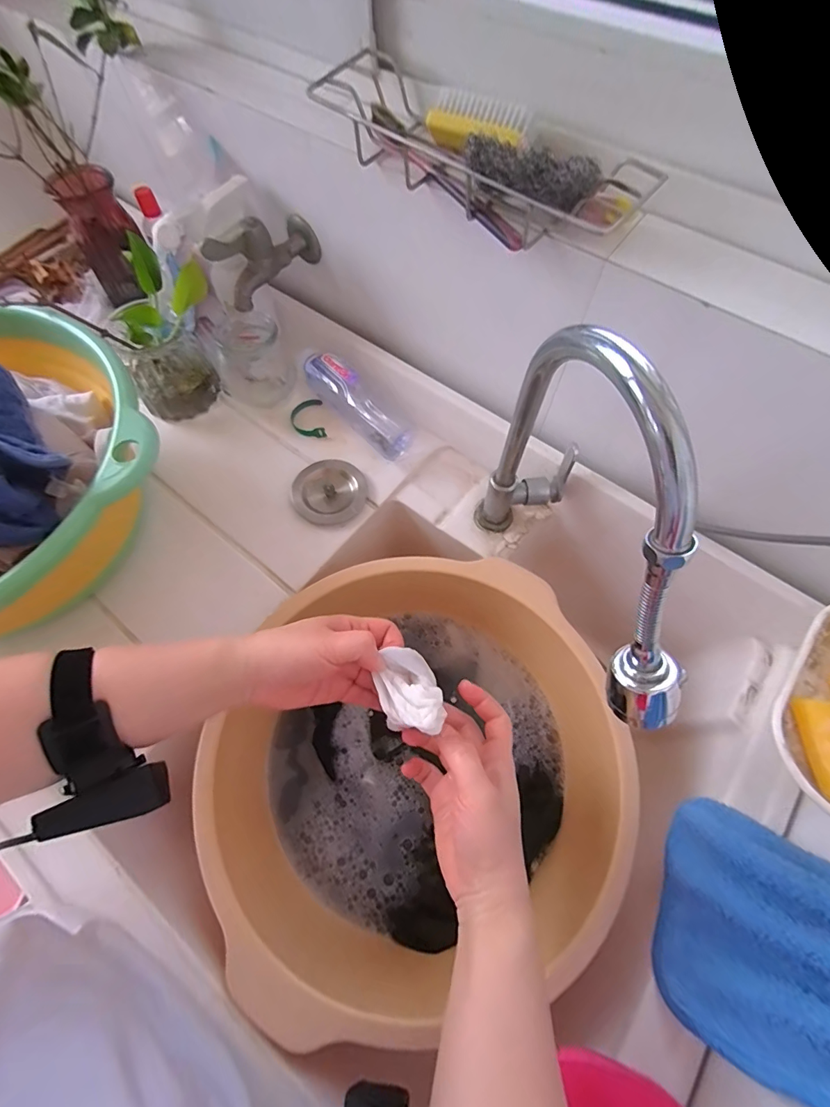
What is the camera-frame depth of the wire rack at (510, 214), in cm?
35.1
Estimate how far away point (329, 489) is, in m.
0.497
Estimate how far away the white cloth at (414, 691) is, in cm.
32.7
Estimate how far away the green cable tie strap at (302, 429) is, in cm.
55.8
